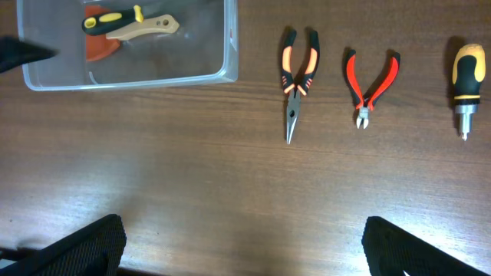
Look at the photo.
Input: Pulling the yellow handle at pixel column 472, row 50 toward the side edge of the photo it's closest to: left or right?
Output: right
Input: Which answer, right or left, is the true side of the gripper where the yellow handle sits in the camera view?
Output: right
